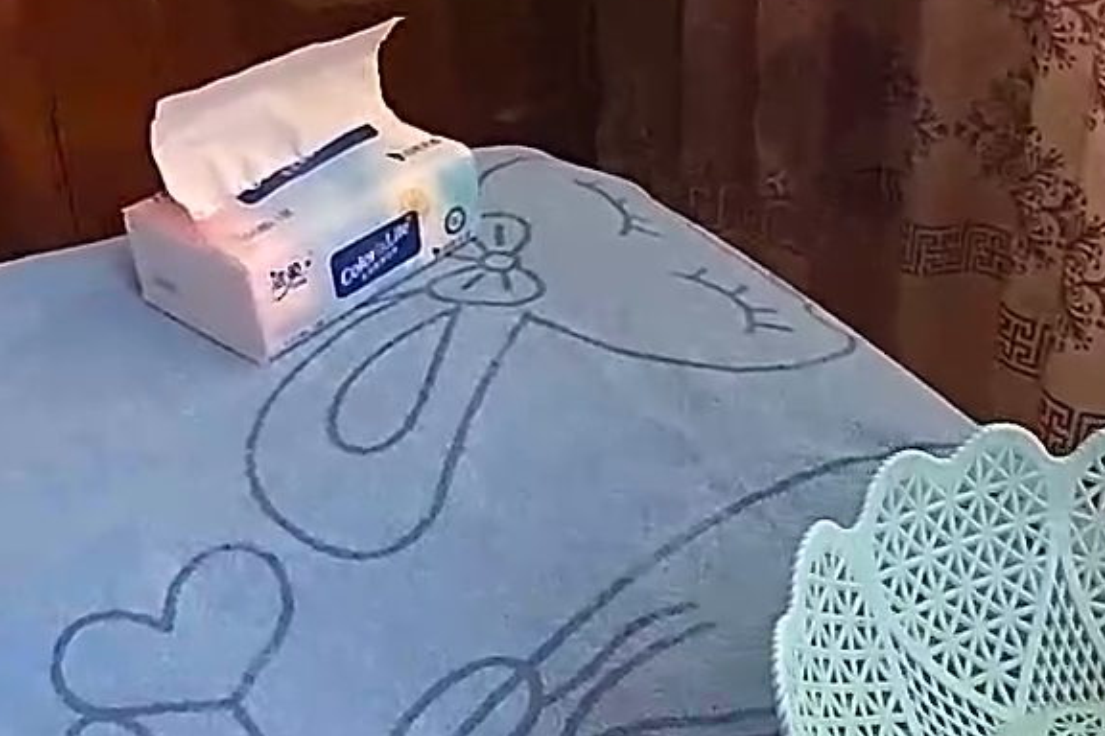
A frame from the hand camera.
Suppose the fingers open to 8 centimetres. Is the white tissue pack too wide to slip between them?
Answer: Yep.
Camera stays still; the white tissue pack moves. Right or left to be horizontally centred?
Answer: Right.
